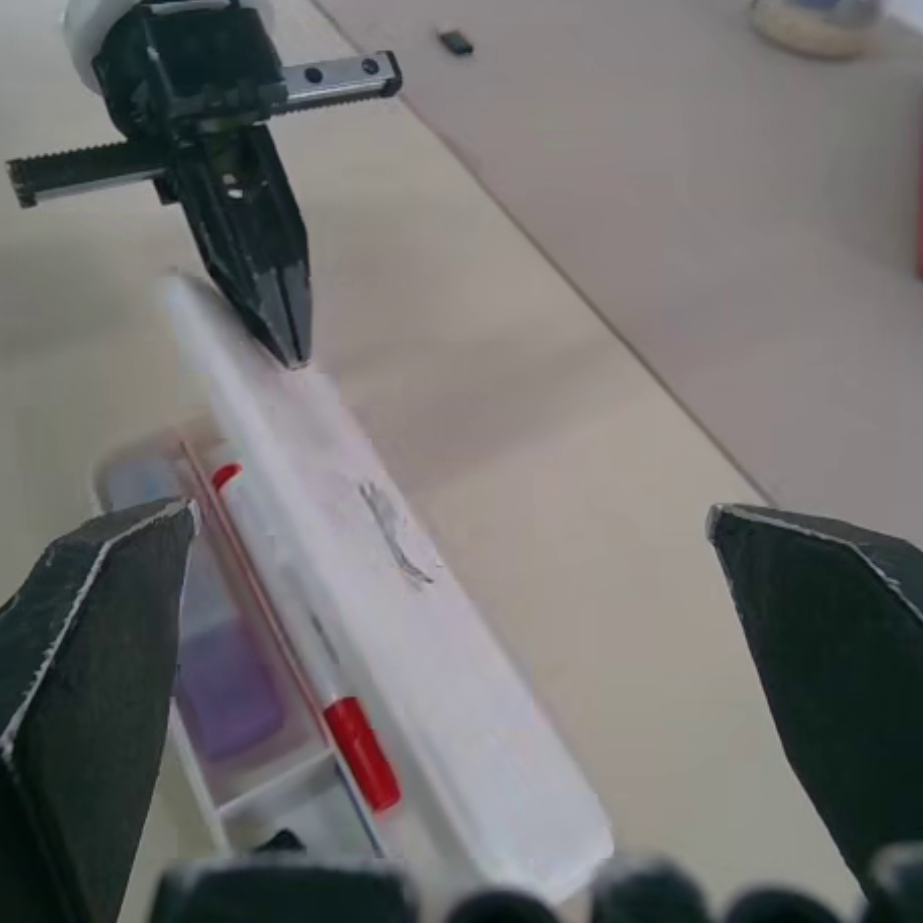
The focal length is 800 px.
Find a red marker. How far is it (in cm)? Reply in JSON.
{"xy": [358, 748], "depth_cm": 22.7}
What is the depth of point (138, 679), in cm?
8.0
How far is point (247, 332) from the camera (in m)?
0.26
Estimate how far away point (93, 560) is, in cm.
7.4
